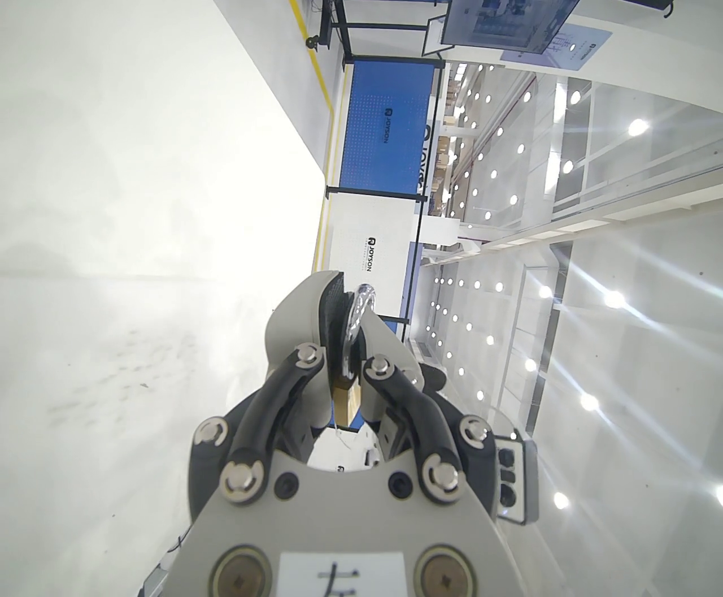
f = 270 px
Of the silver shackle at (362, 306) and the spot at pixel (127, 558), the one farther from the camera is the spot at pixel (127, 558).
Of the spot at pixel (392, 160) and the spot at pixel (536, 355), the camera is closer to the spot at pixel (392, 160).
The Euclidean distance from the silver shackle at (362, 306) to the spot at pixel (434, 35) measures 3.28 m.
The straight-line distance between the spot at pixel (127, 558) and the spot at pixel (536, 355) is 5.48 m.
